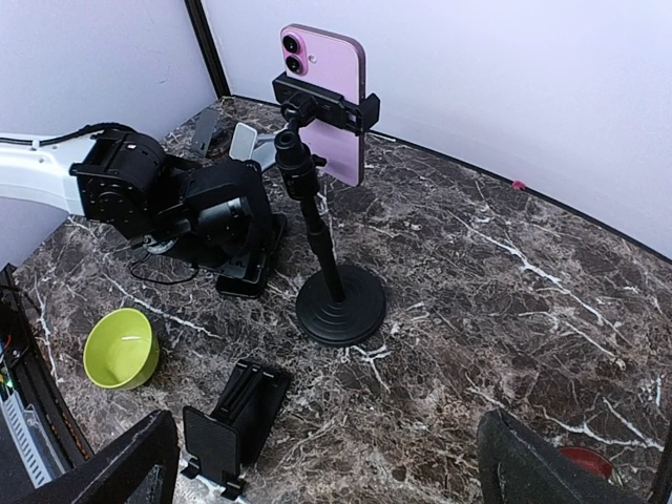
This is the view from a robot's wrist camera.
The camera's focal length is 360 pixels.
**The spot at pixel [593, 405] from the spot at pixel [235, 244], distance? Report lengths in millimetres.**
approx. 459 mm

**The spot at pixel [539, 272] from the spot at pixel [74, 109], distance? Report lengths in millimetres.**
approx. 933 mm

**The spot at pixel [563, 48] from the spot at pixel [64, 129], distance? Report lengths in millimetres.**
approx. 937 mm

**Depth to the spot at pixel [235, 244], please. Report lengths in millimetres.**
approx. 393 mm

